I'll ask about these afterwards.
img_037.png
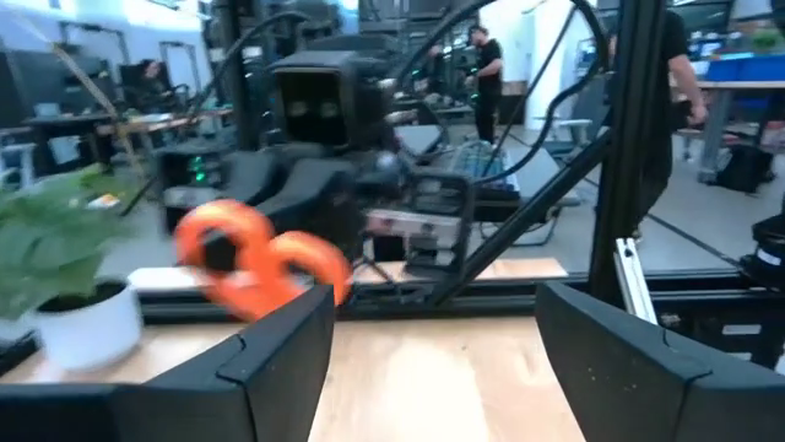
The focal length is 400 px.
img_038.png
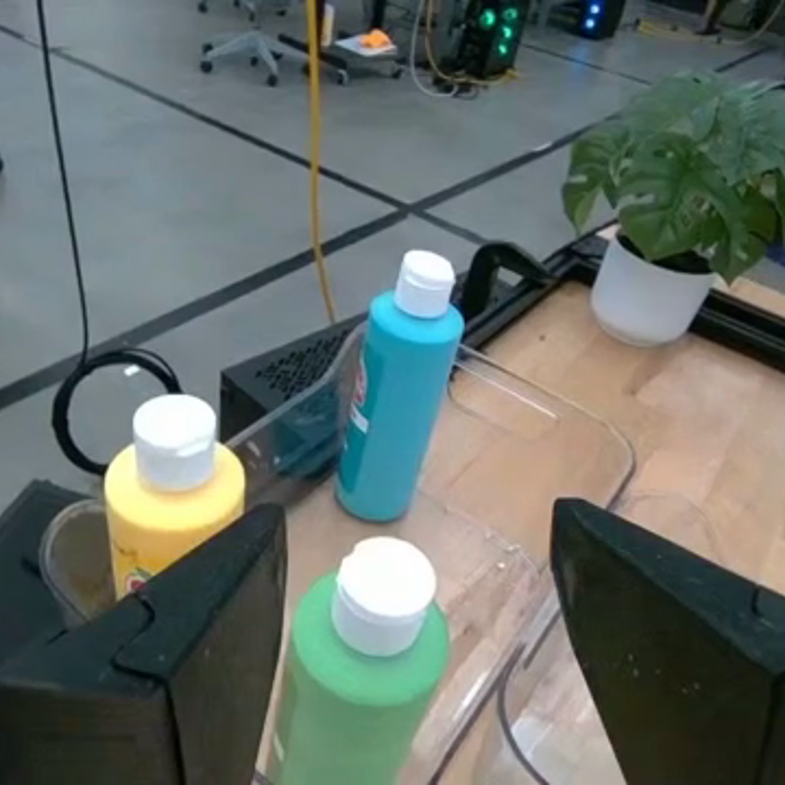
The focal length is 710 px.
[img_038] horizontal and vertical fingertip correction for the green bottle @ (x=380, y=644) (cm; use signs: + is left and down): +0.1, +7.7
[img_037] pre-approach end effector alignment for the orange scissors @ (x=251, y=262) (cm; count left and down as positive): +5.7, +0.0
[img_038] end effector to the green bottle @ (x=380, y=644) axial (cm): 6.6
